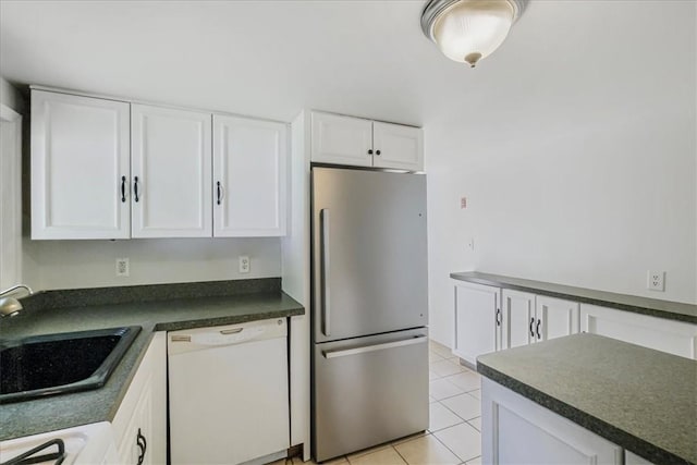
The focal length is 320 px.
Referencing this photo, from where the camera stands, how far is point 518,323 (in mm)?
2586

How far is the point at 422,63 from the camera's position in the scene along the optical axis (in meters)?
1.44

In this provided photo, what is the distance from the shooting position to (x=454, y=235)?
3.63 meters

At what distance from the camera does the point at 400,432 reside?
6.97 feet

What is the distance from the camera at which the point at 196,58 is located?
1.39 meters

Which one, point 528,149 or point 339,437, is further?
point 528,149

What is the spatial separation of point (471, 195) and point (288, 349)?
2478mm

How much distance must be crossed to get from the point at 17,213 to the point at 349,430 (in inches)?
85.8

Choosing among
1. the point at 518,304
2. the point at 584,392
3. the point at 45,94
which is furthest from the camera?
the point at 518,304

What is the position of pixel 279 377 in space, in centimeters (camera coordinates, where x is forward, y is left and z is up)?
(189, 40, -85)

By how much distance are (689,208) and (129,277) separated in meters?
3.47

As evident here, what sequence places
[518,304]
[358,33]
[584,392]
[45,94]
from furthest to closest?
[518,304] → [45,94] → [358,33] → [584,392]

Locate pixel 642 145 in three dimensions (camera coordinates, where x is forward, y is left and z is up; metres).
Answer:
(2.12, -1.93, 0.57)

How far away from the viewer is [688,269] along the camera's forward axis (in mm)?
1932

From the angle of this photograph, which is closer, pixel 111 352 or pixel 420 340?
pixel 111 352

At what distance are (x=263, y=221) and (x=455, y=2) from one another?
1566mm

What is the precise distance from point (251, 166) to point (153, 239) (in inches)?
31.4

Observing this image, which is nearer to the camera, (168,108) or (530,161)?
(168,108)

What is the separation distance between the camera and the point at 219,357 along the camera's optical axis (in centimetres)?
174

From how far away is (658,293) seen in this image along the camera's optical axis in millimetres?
2055

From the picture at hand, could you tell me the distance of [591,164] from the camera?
7.84 ft

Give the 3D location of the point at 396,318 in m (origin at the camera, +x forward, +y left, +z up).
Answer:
(2.10, -0.32, -0.56)

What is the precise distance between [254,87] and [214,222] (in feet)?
2.76
